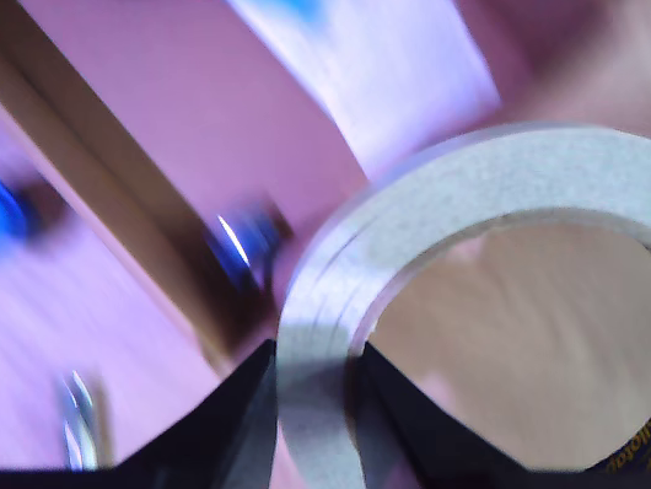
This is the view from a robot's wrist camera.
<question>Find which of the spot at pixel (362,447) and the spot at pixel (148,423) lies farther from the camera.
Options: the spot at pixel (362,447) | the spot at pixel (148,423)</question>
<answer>the spot at pixel (148,423)</answer>
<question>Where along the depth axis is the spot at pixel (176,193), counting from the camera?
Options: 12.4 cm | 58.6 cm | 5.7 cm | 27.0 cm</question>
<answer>27.0 cm</answer>
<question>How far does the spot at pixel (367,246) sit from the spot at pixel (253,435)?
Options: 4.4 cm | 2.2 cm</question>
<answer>4.4 cm</answer>
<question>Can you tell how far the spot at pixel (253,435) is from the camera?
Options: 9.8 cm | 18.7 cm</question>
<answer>9.8 cm</answer>
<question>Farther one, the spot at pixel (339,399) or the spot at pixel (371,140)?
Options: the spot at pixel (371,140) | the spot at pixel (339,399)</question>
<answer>the spot at pixel (371,140)</answer>
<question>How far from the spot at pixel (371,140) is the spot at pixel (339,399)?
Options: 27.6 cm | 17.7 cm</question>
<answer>17.7 cm</answer>
